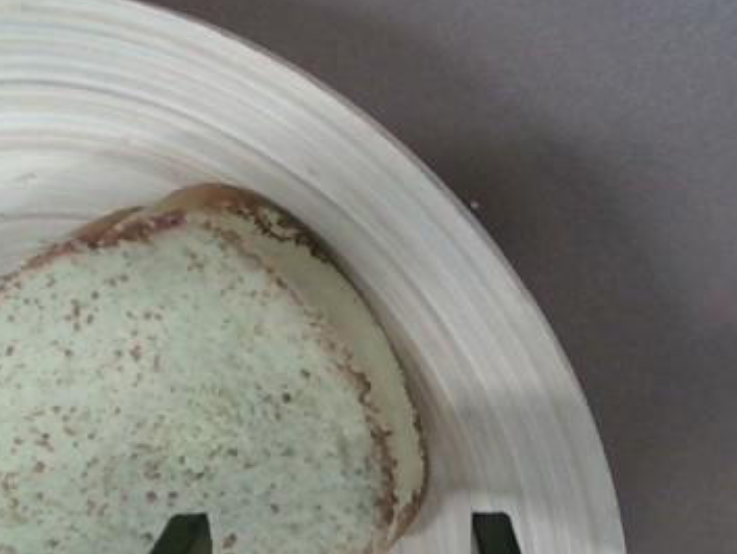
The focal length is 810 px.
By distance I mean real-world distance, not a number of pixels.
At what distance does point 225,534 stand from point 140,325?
5.7cm

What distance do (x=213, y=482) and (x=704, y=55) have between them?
0.517 feet

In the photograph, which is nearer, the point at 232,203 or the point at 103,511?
the point at 232,203

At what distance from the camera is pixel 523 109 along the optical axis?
0.200m

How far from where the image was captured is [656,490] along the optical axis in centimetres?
21.4

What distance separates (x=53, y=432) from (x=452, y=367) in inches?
4.16

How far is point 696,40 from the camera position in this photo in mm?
187

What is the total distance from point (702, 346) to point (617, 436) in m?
0.033

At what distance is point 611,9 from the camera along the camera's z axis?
19.0 cm

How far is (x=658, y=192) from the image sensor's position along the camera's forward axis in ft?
0.645

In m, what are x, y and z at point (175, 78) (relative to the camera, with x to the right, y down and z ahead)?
(-0.043, -0.044, 0.179)

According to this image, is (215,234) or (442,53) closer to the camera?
(215,234)

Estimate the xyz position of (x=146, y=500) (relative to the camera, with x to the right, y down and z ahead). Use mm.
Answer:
(-56, 57, 208)

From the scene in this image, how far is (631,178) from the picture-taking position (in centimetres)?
19.7

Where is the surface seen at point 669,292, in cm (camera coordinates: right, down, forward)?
(7.6, 0.4, 20.2)

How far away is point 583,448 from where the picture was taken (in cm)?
17.3

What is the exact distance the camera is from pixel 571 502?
178mm

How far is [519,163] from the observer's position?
203 mm

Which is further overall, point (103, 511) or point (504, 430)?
point (103, 511)

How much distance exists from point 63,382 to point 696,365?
161mm

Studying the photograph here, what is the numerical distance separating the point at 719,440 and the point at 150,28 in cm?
17.2
